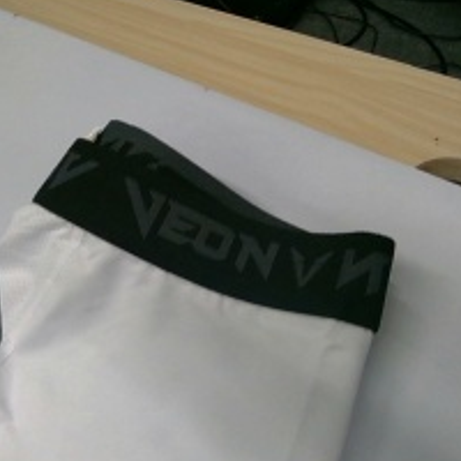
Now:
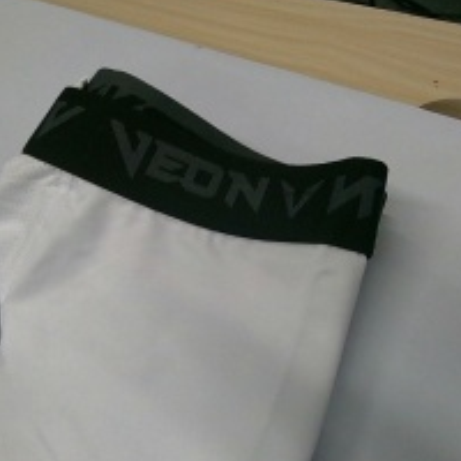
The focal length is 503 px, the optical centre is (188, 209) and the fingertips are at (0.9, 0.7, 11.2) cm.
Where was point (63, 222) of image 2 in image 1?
[74, 277]
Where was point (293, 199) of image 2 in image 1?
[303, 268]
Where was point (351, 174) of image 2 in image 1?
[360, 249]
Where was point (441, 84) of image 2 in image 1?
[441, 141]
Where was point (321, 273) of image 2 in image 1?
[329, 347]
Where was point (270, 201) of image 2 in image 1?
[280, 268]
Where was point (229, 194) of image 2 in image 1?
[239, 258]
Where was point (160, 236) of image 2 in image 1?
[170, 297]
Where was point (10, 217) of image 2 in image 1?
[19, 266]
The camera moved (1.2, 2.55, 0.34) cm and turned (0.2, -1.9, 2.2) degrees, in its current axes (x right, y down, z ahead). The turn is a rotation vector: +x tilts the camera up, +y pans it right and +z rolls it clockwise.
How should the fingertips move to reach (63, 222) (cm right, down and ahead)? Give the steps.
Match in image 1: (74, 277)
Lens distortion: small
Without the rotation = (74, 277) rotated by (-0.2, 1.9, -2.2) degrees = (94, 282)
Shift in y = 282 - 222 = 60 px
Pixels from centre = 282 - 209 = 73 px
Depth = (focal length * move down - pixels from centre * move ahead) / shift = (503 * 2.55 - 73 * 0.34) / 60 = (1282.65 - 24.82) / 60 = 1257.83 / 60 = 21.0 cm
Right of the camera = (x - centre x) * depth / focal length = (63 - 188) * 21.0 / 503 = -5.2 cm
Down from the camera = (y - centre y) * depth / focal length = (222 - 209) * 21.0 / 503 = 0.5 cm
Offset = (right, down, depth) - fingertips = (-5.2, 0.5, 21.0) - (0.9, 0.7, 11.2) = (-6.1, -0.2, 9.8) cm
Between the fingers? no
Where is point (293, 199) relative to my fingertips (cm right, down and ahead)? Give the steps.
Match in image 1: (303, 268)
Lens distortion: small
Without the rotation = (303, 268) rotated by (-0.2, 1.9, -2.2) degrees = (323, 265)
Shift in y = 265 - 199 = 66 px
Pixels from centre = 265 - 209 = 56 px
Depth = (focal length * move down - pixels from centre * move ahead) / shift = (503 * 2.55 - 56 * 0.34) / 66 = (1282.65 - 19.04) / 66 = 1263.61 / 66 = 19.1 cm
Right of the camera = (x - centre x) * depth / focal length = (293 - 188) * 19.1 / 503 = 4.0 cm
Down from the camera = (y - centre y) * depth / focal length = (199 - 209) * 19.1 / 503 = -0.4 cm
Offset = (right, down, depth) - fingertips = (4.0, -0.4, 19.1) - (0.9, 0.7, 11.2) = (3.1, -1.1, 7.9) cm
Between the fingers? no
